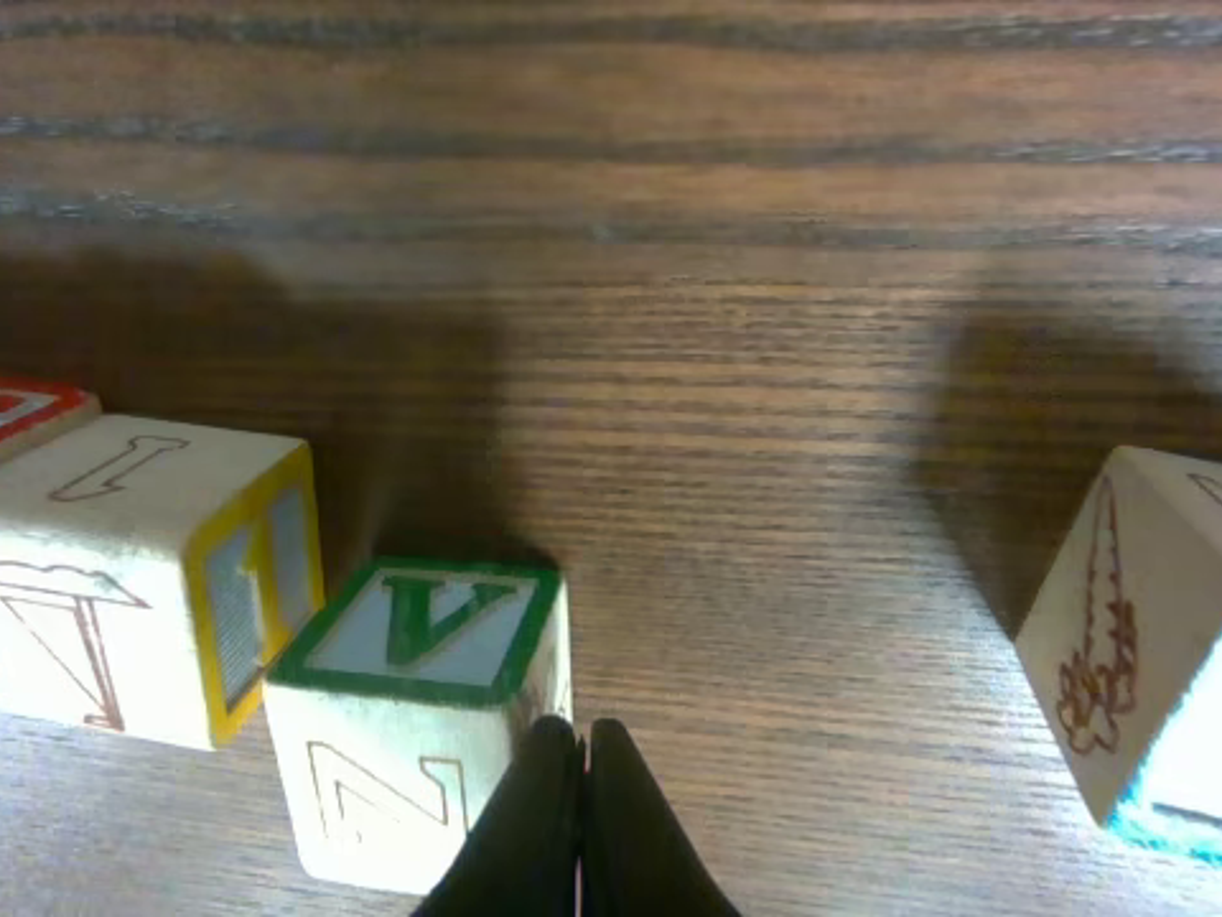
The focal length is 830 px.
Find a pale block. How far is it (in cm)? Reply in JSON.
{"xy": [133, 551], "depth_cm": 8.8}
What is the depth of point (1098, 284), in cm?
8.8
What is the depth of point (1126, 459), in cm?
9.2
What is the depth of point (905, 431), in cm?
9.8
